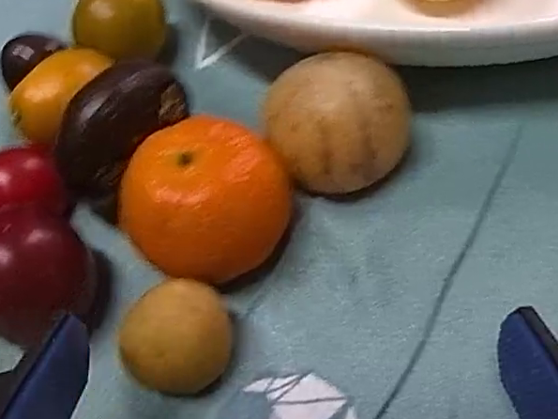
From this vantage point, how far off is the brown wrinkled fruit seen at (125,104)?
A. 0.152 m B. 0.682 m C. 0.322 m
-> A
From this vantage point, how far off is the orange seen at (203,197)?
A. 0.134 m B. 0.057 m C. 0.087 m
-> A
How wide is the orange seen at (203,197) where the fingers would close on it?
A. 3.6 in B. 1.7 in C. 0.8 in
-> B
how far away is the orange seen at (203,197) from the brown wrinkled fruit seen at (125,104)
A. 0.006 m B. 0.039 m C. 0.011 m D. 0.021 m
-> B
